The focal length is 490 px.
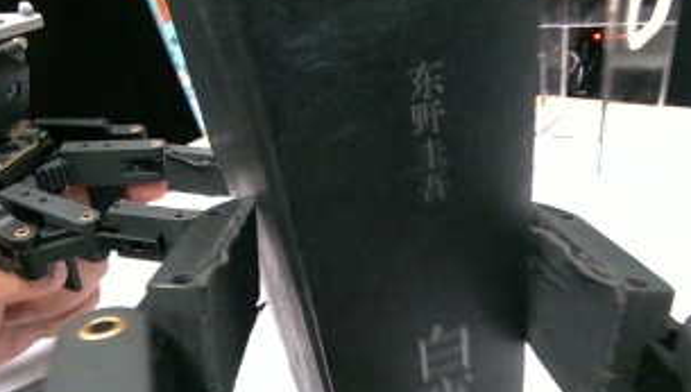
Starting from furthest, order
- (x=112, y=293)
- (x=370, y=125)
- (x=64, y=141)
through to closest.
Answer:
(x=112, y=293)
(x=64, y=141)
(x=370, y=125)

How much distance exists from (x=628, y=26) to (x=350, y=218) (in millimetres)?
285

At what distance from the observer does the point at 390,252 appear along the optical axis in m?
0.081

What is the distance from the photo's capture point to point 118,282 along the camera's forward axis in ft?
1.175

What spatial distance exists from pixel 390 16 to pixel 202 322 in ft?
0.166

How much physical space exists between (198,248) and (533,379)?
0.631 feet

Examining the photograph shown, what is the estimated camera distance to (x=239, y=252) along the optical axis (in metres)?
0.087

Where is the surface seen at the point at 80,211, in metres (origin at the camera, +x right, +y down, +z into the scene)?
(-0.104, 0.006, 0.192)

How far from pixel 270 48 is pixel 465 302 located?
0.183 feet

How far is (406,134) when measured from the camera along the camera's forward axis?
75 mm

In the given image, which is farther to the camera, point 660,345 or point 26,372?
point 26,372

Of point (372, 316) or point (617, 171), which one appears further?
point (617, 171)

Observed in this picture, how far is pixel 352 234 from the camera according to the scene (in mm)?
78

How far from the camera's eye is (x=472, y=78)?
0.074 meters

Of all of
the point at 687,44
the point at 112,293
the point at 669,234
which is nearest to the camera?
the point at 669,234

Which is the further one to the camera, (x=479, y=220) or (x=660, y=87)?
(x=660, y=87)

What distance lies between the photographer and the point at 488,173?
3.20 inches

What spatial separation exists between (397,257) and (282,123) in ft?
0.098

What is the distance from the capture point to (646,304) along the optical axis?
0.237 ft

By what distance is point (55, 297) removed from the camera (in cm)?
23.7

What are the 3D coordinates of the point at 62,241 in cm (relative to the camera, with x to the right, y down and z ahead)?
(-10.9, 1.7, 18.7)

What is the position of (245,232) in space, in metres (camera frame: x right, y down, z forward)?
(-0.019, 0.007, 0.092)

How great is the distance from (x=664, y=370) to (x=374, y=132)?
55mm
